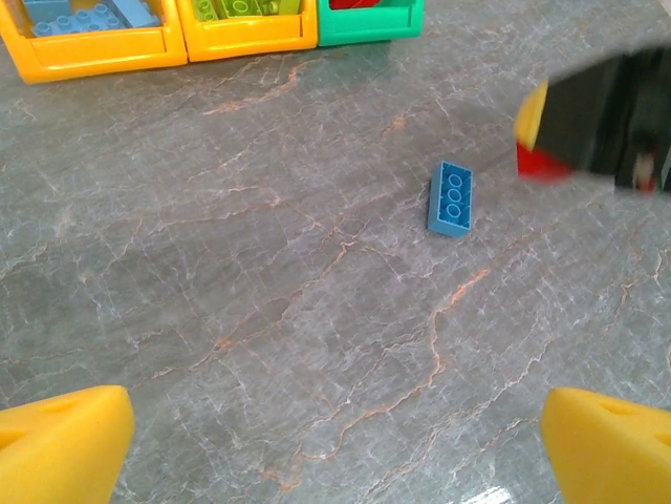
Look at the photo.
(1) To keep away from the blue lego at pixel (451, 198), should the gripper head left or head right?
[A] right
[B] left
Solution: [B]
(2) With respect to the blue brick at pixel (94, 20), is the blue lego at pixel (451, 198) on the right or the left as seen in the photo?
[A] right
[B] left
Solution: [A]
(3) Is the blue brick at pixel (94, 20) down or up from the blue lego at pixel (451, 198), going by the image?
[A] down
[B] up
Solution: [B]
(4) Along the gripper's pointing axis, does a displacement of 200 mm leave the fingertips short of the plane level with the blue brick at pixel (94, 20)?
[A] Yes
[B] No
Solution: [A]
